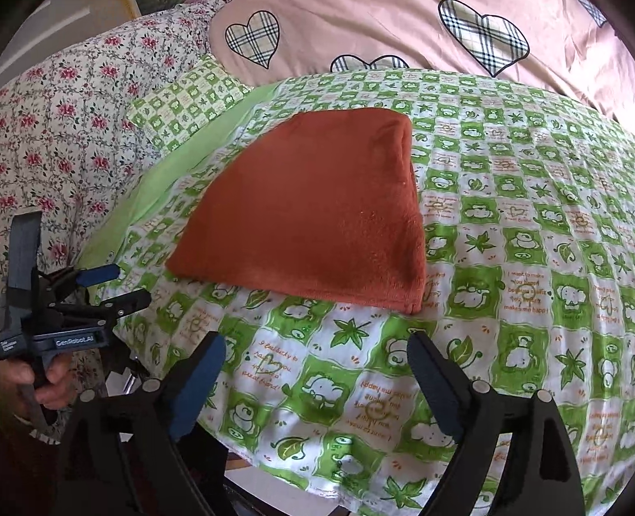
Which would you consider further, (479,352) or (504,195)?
(504,195)

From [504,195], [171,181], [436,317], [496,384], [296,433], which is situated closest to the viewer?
[496,384]

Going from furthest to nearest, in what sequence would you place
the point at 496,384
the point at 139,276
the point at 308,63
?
the point at 308,63 > the point at 139,276 > the point at 496,384

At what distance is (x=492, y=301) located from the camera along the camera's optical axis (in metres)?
0.140

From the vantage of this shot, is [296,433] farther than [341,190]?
No

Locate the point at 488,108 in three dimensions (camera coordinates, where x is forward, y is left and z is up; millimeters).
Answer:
(296, -285, 252)

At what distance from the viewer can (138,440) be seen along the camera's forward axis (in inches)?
1.60

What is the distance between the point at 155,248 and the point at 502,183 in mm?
435

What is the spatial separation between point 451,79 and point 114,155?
810mm

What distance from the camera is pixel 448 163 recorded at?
0.264 metres

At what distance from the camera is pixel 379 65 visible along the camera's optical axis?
456mm

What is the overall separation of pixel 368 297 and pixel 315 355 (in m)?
0.052

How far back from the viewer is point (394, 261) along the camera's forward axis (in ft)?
0.531

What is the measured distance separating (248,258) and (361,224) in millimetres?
92

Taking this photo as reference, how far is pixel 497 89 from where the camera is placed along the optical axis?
1.052ft

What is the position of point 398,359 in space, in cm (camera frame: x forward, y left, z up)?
(14.7, -5.2, -6.5)

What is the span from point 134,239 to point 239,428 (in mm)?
320

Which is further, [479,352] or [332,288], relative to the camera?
[332,288]

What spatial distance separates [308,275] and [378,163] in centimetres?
12.8

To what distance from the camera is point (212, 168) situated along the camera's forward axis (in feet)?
1.343

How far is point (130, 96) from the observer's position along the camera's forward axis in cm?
43.8

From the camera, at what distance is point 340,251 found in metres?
0.177

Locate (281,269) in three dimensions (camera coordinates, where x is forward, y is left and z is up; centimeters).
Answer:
(18.3, 2.6, -0.9)
